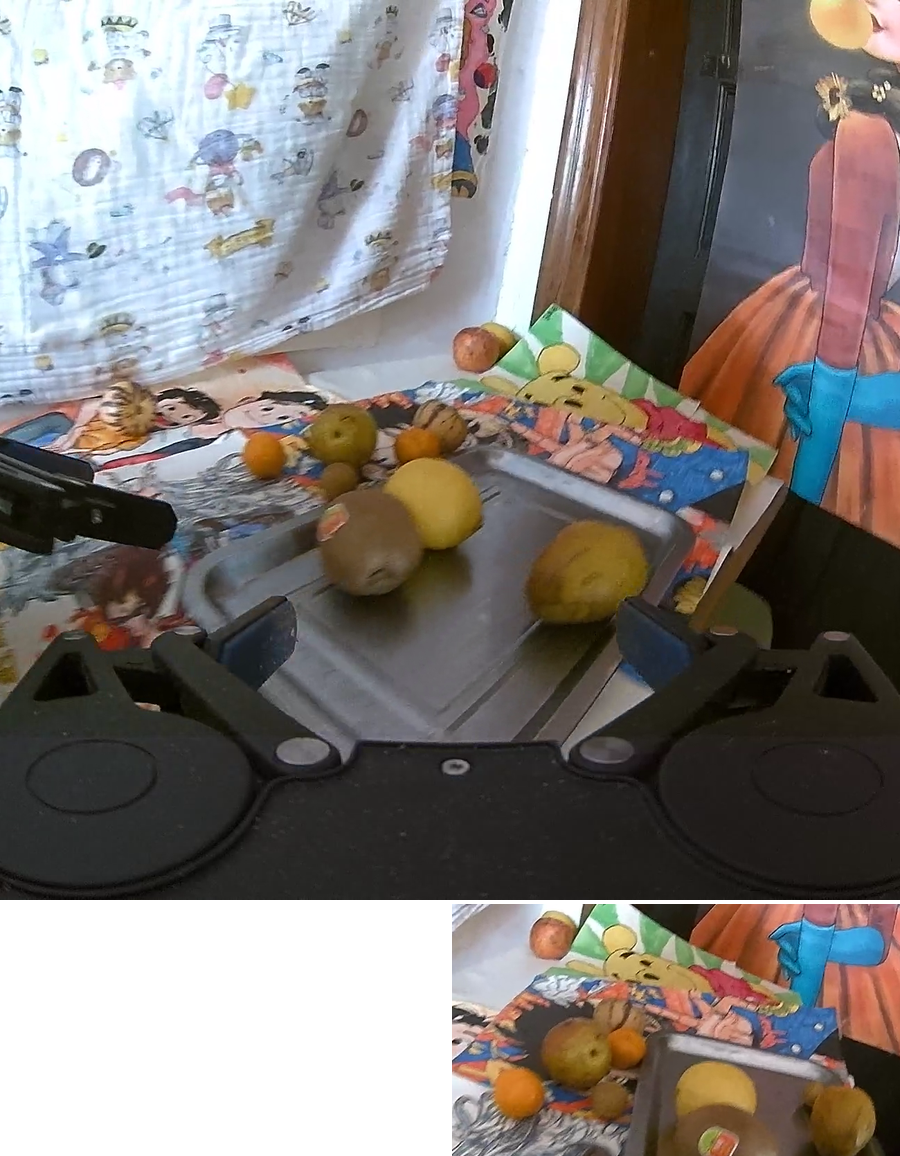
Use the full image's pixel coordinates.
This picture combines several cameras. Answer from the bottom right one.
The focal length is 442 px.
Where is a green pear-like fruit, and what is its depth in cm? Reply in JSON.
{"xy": [576, 1053], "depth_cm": 30.8}
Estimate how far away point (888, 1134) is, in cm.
101.6
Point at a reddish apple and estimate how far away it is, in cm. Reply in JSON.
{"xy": [550, 933], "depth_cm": 58.5}
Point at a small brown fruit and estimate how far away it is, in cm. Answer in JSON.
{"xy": [609, 1098], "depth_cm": 30.9}
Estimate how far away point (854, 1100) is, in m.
0.310
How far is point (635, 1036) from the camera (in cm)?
37.7
